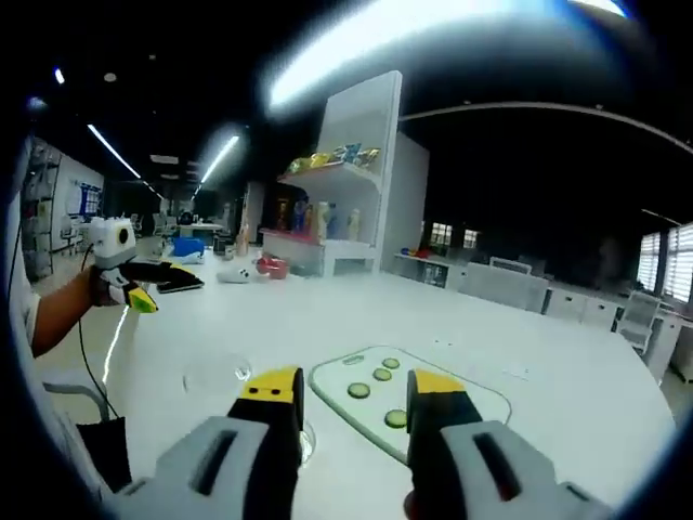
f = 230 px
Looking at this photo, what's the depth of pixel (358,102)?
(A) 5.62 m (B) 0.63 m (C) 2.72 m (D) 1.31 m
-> D
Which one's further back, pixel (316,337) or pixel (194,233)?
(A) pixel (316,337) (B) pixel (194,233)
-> B
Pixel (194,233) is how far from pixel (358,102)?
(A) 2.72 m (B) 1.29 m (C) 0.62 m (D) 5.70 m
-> D
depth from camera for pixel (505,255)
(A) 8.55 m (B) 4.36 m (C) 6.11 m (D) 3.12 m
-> D
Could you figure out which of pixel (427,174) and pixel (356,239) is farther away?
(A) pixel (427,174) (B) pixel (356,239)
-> A
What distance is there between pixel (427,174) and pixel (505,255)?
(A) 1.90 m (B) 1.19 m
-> A
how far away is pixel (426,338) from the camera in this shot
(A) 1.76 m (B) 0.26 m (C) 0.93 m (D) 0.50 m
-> D
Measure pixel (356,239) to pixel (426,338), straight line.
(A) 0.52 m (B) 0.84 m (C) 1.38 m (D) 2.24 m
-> B
